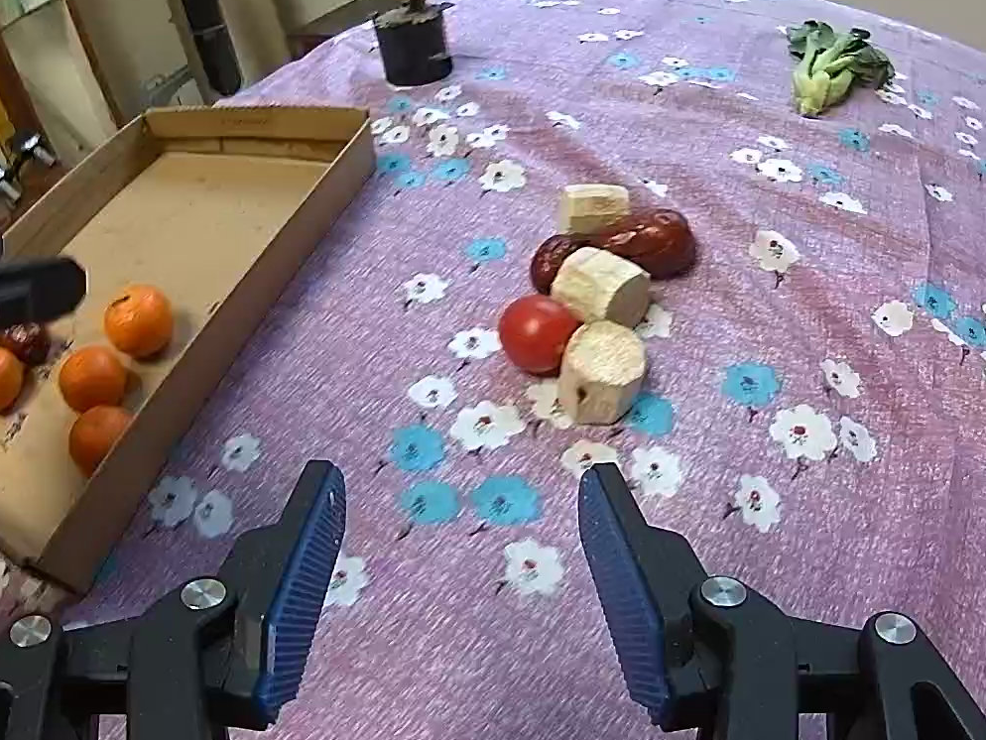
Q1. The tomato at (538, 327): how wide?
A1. 28mm

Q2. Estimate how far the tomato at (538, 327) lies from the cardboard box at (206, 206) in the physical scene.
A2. 245mm

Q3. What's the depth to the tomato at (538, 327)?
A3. 229mm

